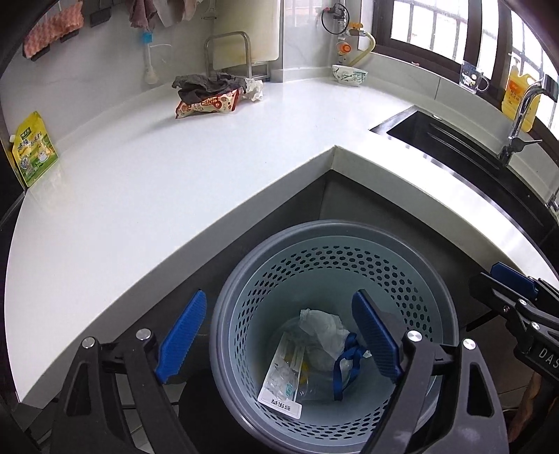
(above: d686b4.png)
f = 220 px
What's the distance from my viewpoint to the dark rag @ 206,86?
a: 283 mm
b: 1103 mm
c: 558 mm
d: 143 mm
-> a: 283 mm
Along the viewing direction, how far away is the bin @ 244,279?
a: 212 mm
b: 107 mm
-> a: 212 mm
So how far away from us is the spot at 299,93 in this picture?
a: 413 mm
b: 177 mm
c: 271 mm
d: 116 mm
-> a: 413 mm
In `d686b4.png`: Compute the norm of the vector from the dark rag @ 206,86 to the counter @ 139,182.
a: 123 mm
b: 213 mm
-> b: 213 mm
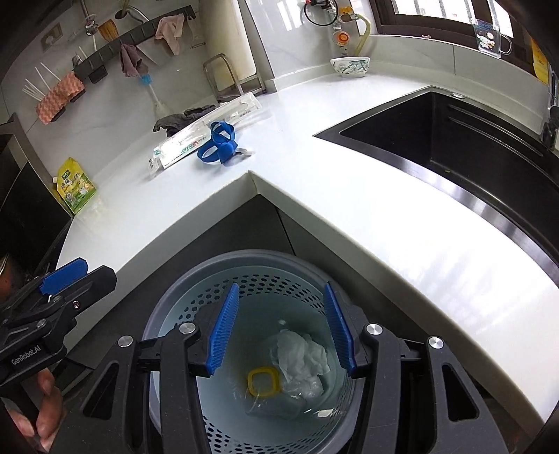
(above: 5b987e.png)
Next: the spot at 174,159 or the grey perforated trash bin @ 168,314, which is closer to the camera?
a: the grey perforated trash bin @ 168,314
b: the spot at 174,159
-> a: the grey perforated trash bin @ 168,314
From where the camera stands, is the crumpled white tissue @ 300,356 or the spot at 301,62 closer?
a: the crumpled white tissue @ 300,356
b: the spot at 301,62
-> a: the crumpled white tissue @ 300,356
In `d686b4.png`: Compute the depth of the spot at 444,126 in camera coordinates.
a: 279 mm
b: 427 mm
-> b: 427 mm
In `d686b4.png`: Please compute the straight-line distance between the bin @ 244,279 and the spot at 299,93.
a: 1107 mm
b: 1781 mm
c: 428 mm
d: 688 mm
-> c: 428 mm
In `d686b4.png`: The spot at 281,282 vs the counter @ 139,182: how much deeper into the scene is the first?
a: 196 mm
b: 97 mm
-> b: 97 mm
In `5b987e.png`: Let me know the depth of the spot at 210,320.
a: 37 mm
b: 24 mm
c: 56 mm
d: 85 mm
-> d: 85 mm
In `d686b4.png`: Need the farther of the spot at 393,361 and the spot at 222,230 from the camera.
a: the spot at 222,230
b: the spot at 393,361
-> a: the spot at 222,230
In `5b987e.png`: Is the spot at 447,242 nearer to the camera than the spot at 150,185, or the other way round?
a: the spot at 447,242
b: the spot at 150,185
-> a: the spot at 447,242
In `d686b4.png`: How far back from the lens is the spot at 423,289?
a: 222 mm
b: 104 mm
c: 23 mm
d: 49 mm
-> a: 222 mm
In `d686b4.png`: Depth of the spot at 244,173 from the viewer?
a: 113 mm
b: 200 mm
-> b: 200 mm
